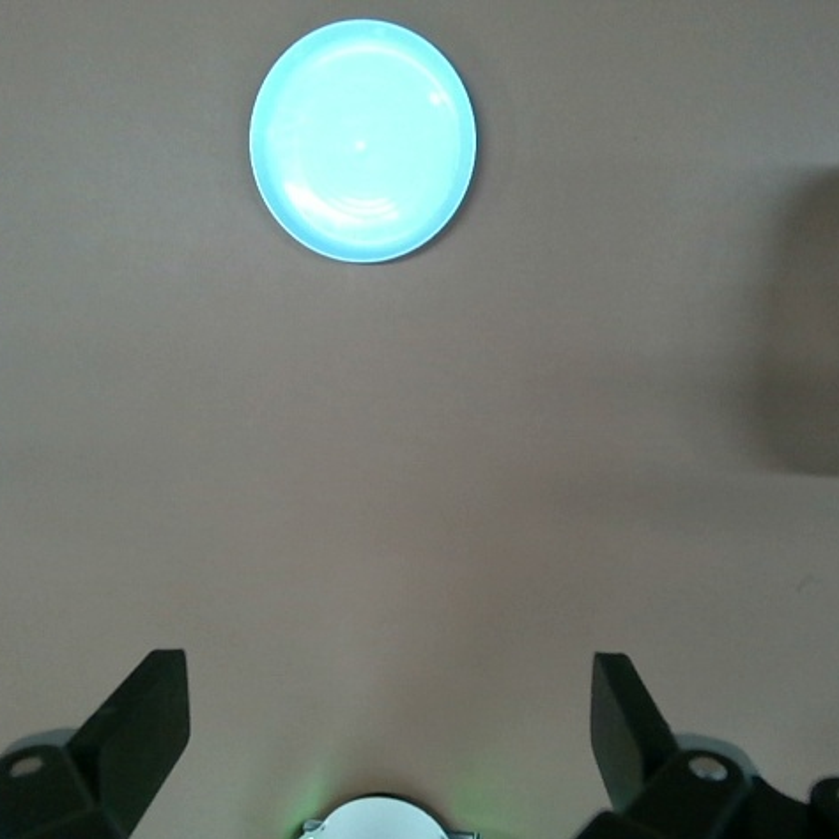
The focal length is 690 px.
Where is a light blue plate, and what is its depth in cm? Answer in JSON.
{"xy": [361, 124], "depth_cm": 56.1}
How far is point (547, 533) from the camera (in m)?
0.635
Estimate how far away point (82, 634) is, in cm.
69.5
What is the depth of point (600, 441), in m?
0.612
